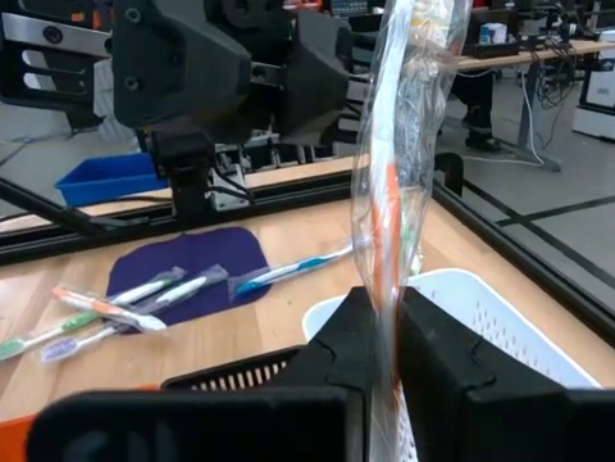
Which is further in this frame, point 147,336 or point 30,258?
point 30,258

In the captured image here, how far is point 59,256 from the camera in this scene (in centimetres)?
60.7

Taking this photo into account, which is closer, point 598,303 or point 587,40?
point 598,303

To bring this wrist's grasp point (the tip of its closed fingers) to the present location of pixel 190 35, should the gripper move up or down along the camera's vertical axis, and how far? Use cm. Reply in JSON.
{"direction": "up", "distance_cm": 9.1}

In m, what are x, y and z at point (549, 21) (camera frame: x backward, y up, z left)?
(-2.664, 1.423, -1.638)

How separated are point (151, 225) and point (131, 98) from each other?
47.9 cm

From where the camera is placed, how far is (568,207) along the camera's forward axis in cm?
224.9

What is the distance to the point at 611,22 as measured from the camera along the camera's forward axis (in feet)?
9.959

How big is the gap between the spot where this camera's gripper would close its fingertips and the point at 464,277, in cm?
24.8

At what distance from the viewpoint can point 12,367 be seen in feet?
1.395

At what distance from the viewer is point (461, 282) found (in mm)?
332

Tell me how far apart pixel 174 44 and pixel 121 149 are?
313.1cm

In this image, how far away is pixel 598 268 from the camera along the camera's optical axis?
1.751 m

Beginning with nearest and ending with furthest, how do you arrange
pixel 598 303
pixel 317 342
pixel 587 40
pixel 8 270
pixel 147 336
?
pixel 317 342 < pixel 598 303 < pixel 147 336 < pixel 8 270 < pixel 587 40

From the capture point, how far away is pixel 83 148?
3.903 meters

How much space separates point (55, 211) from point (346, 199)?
0.414m

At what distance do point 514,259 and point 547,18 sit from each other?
3.016 metres

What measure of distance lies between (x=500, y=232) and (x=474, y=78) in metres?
2.688

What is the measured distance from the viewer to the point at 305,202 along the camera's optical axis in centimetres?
66.0

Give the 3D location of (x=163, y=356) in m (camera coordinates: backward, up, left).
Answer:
(-0.414, -0.122, 0.140)

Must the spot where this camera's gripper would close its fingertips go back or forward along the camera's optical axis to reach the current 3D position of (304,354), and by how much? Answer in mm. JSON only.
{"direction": "back", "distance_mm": 40}

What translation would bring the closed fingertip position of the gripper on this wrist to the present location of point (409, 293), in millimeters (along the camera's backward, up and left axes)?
(10, 4, -5)

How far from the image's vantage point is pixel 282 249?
1.838 feet

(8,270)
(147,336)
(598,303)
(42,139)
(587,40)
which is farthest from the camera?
(42,139)

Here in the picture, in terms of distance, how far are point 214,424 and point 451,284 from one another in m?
0.331

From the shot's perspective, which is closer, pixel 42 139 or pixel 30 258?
pixel 30 258

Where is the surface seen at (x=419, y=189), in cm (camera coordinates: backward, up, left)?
(-10.4, 1.1, -2.9)
